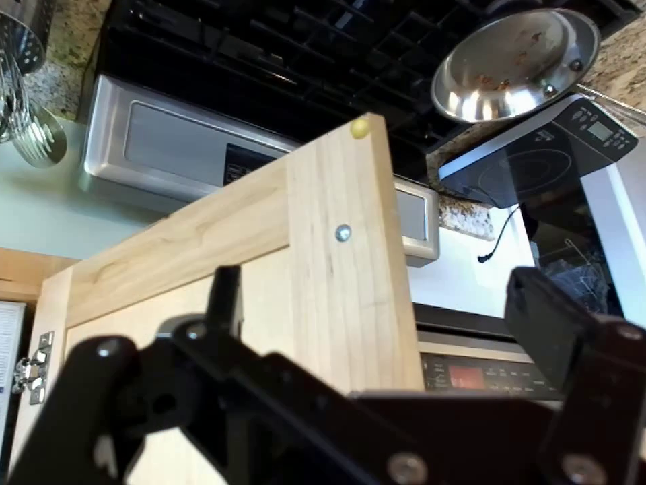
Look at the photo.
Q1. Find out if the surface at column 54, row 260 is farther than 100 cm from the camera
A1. no

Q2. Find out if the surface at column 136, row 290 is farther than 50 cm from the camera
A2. no

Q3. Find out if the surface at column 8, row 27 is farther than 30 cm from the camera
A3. yes

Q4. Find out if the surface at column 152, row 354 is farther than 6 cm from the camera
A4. yes

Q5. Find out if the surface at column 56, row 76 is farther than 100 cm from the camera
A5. no

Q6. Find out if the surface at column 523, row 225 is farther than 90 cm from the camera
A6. yes

